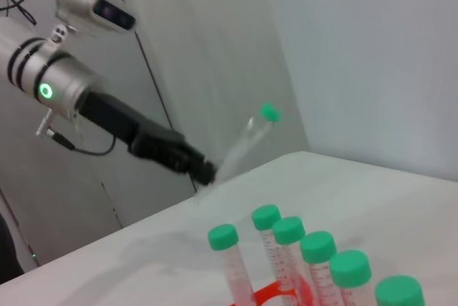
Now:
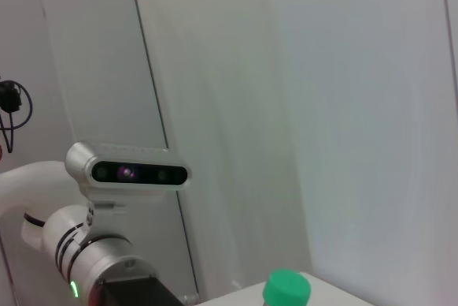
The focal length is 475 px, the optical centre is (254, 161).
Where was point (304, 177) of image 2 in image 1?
[289, 49]
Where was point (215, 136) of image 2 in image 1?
[191, 36]
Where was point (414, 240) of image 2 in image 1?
[410, 84]
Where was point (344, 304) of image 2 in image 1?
[342, 169]
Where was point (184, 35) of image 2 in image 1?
out of view
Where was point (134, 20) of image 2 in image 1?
out of view
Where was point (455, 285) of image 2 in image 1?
[456, 121]
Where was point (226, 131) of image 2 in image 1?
[201, 28]
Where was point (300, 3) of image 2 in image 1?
out of view
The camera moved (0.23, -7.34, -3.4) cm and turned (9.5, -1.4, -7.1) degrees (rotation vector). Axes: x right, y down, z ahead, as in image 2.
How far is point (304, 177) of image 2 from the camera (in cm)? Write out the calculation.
Match in image 1: (289, 49)
Lens distortion: small
Without the rotation = (289, 49) rotated by (-9.5, 1.4, 7.1) degrees = (308, 135)
Parallax in y = 135 - 177 = -42 px
Pixels from centre = 135 - 161 = -26 px
Depth = (focal length * move down - pixels from centre * move ahead) / parallax = (475 * (-7.34) - (-26) * (-3.4)) / (-42) = (-3486.5 - 88.4) / (-42) = -3574.9 / (-42) = 85.1 cm
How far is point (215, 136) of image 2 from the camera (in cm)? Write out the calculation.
Match in image 1: (191, 36)
Lens distortion: small
Without the rotation = (191, 36) rotated by (-9.5, 1.4, 7.1) degrees = (215, 112)
Parallax in y = 112 - 136 = -24 px
Pixels from centre = 112 - 161 = -49 px
Depth = (focal length * move down - pixels from centre * move ahead) / parallax = (475 * (-7.34) - (-49) * (-3.4)) / (-24) = (-3486.5 - 166.6) / (-24) = -3653.1 / (-24) = 152.2 cm
